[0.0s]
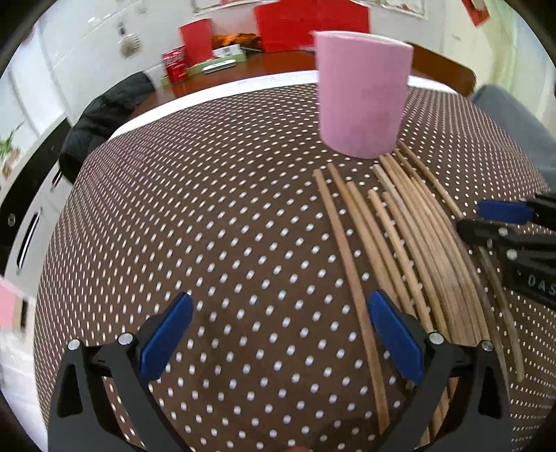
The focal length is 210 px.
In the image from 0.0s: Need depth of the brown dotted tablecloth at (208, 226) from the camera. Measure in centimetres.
About 15.5cm.
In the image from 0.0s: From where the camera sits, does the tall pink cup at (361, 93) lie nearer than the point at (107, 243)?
Yes.
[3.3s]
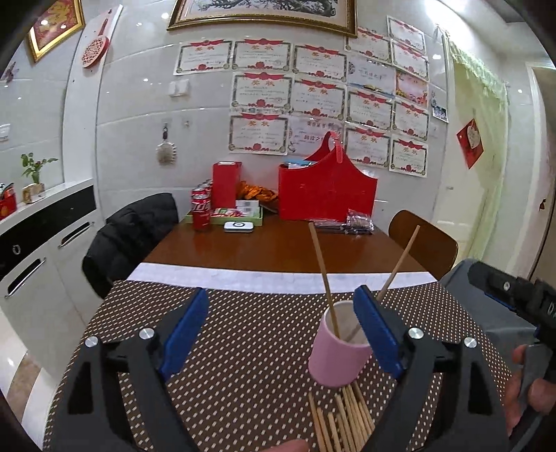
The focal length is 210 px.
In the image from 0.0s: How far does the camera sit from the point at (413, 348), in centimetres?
About 6.3cm.
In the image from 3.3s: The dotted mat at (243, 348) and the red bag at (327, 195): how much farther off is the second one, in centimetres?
About 52.0cm.
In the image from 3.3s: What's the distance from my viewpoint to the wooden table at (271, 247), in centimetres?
About 63.5cm.
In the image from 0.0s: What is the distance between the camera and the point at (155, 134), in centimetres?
About 26.0cm.
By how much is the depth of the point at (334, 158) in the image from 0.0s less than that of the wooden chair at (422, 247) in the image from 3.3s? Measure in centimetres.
57.6cm.
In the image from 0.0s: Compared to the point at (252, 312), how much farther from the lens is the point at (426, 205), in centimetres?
About 2.2cm.
